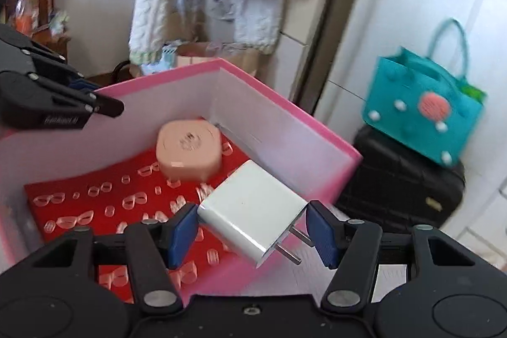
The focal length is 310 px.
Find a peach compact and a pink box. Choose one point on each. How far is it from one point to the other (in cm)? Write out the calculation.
Peach compact: at (189, 152), depth ≈ 33.3 cm
Pink box: at (297, 117), depth ≈ 32.3 cm
Difference in the image plane ≈ 12.2 cm
Depth difference = 33.3 - 32.3 = 1.0 cm
Distance = sqrt(difference in the image plane^2 + depth difference^2) = sqrt(12.2^2 + 1.0^2) = 12.2 cm
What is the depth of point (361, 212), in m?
0.853
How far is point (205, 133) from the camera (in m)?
0.358
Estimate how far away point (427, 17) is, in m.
0.743
